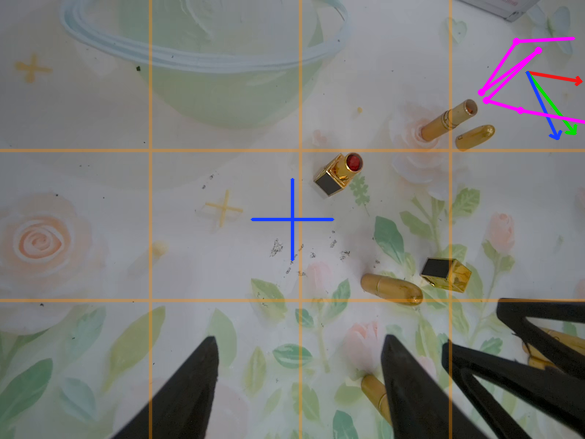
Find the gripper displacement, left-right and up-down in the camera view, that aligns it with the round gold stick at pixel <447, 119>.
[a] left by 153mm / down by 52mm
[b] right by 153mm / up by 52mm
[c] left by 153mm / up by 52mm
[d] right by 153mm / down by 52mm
[b] right by 153mm / up by 52mm
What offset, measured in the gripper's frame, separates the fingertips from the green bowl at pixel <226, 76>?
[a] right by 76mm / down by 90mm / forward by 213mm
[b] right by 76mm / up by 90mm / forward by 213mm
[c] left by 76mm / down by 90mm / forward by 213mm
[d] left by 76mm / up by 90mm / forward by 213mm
[d] left by 76mm / up by 90mm / forward by 213mm
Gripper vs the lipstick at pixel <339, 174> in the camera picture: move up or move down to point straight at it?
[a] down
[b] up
[b] up
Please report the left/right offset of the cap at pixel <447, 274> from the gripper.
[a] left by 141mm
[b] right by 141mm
[b] right by 141mm
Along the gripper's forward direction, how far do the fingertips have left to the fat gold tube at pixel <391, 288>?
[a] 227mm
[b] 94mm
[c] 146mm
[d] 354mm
[b] 94mm
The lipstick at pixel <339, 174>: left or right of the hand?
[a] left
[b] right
[b] right
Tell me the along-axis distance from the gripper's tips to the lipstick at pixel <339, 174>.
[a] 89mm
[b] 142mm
[b] 142mm
